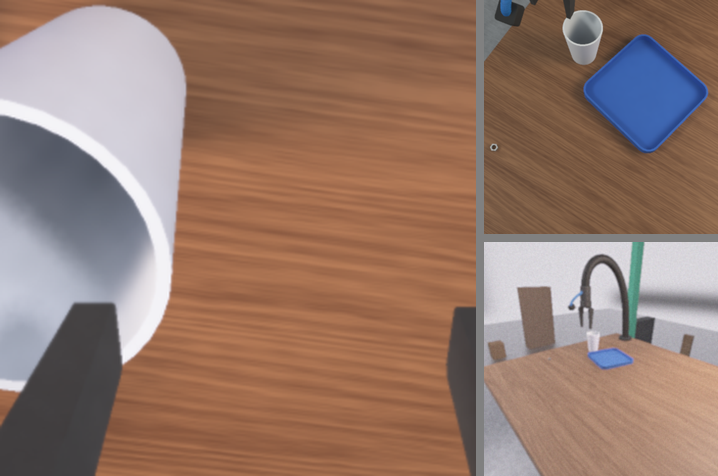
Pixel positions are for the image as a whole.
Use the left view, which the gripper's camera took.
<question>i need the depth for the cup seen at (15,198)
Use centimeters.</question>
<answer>approx. 22.7 cm</answer>
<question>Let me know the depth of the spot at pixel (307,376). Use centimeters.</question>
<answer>approx. 31.1 cm</answer>
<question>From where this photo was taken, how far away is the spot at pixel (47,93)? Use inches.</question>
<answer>approx. 6.1 in</answer>
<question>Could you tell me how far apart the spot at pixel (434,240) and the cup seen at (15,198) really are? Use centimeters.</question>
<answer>approx. 14.2 cm</answer>
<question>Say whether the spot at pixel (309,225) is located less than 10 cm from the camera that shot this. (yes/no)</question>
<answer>no</answer>
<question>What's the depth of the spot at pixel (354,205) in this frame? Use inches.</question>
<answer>approx. 10.6 in</answer>
